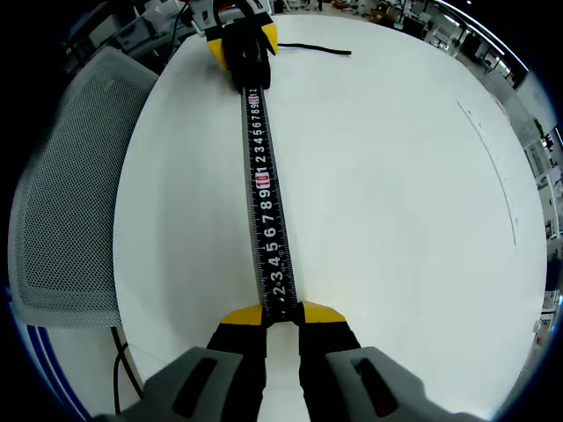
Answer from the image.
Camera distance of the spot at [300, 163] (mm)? Approximately 154 mm.
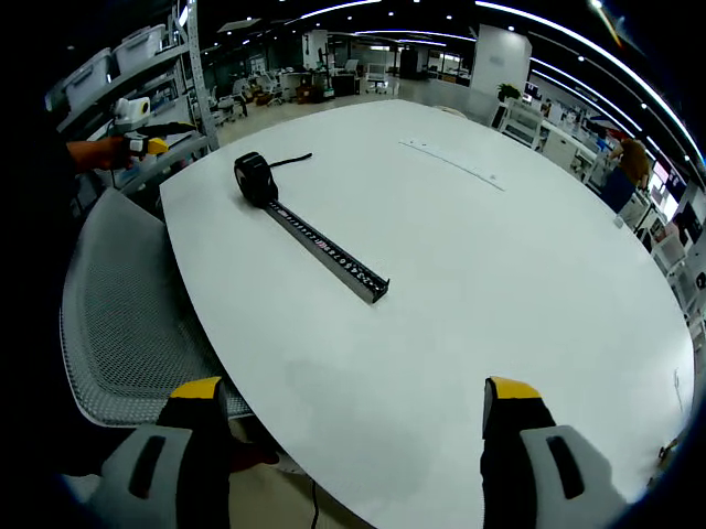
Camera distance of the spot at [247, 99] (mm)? Approximately 3824 mm.
